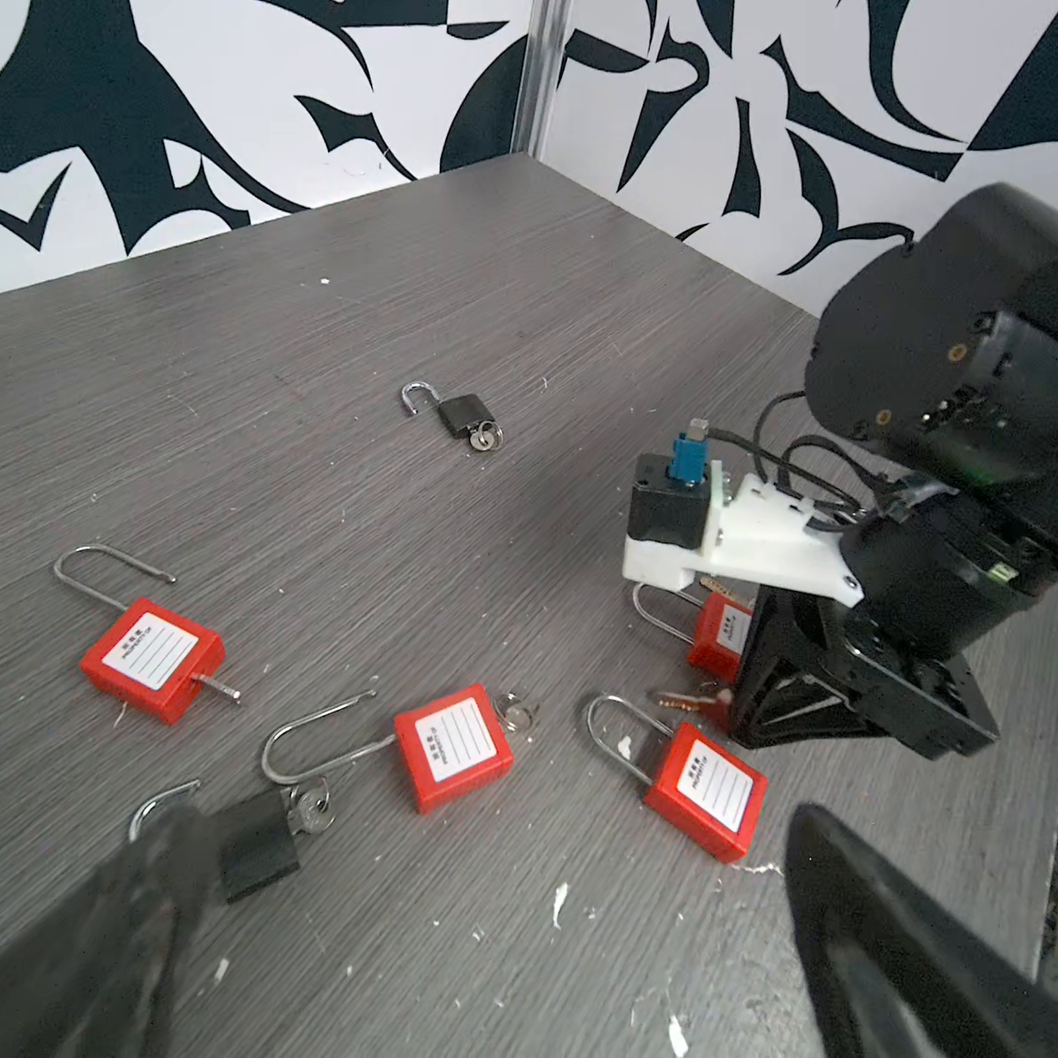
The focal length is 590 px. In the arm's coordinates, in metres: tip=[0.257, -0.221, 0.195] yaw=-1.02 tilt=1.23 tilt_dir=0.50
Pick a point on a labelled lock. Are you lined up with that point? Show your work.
Labelled lock: pixel (705, 791)
Where the gripper would land if lowered vertically: (416, 998)
Gap right in the picture ≈ 0.128 m
Gap up in the picture ≈ 0.069 m
Picture right, in the arm's axes = (cos(yaw), sin(yaw)) = (cos(-1.02), sin(-1.02)) = (0.523, -0.852)
Picture up, in the arm's axes = (-sin(yaw), cos(yaw)) = (0.852, 0.523)
Move = gap right · picture right + gap up · picture up = 0.128 · (0.523, -0.852) + 0.069 · (0.852, 0.523) = (0.126, -0.073) m
Goal = tip + move = (0.257, -0.221) + (0.126, -0.073) = (0.383, -0.294) m
Length of the move = √(0.126² + (-0.073)²) = 0.146 m
Lined up (within 0.02 m)? 0.146 ≥ 0.02, so no
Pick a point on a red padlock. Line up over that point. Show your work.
Red padlock: pixel (152, 659)
Where the gripper would land if lowered vertically: (416, 998)
Gap right in the picture ≈ -0.129 m
Gap up in the picture ≈ 0.111 m
Picture right, in the arm's axes = (cos(yaw), sin(yaw)) = (cos(-1.02), sin(-1.02)) = (0.523, -0.852)
Picture up, in the arm's axes = (-sin(yaw), cos(yaw)) = (0.852, 0.523)
Move = gap right · picture right + gap up · picture up = -0.129 · (0.523, -0.852) + 0.111 · (0.852, 0.523) = (0.027, 0.168) m
Goal = tip + move = (0.257, -0.221) + (0.027, 0.168) = (0.284, -0.053) m
Length of the move = √(0.027² + 0.168²) = 0.170 m
Lined up already (within 0.02 m)? 0.170 ≥ 0.02, so no
